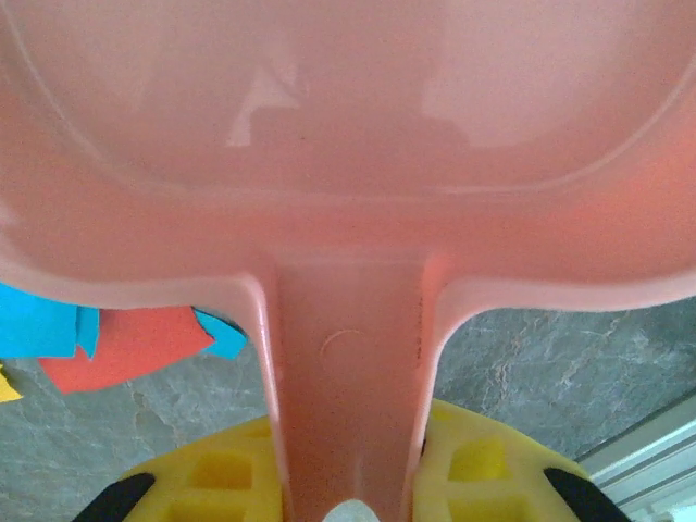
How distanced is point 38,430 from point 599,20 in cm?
24.2

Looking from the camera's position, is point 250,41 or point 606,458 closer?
point 250,41

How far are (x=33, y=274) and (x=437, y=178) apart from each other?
2.70 inches

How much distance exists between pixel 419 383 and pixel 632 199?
49 millimetres

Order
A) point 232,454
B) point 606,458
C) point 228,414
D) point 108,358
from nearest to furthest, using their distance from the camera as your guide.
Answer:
point 232,454 < point 108,358 < point 228,414 < point 606,458

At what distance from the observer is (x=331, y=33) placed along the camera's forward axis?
7.6 cm

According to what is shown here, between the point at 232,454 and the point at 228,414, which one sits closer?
the point at 232,454

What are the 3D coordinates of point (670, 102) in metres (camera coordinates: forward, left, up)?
(0.077, -0.060, 0.029)

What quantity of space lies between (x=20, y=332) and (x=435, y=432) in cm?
13.8

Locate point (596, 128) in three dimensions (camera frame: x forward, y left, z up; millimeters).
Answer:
(82, -49, 26)

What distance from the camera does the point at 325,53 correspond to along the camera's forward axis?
0.078 meters

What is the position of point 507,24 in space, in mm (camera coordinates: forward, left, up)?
(75, -29, 42)

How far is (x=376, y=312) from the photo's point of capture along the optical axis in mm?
62

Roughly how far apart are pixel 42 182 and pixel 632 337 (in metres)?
0.182

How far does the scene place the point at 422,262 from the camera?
6.2cm

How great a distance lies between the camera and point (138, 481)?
0.206 feet

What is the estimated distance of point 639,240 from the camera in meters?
0.065

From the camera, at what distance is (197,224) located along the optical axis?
0.075 meters

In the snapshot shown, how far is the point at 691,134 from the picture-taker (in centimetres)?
7.3

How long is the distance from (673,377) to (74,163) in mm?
217

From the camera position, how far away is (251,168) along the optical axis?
8.4 cm

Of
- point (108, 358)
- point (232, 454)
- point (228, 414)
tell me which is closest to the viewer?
point (232, 454)

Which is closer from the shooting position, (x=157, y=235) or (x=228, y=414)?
(x=157, y=235)
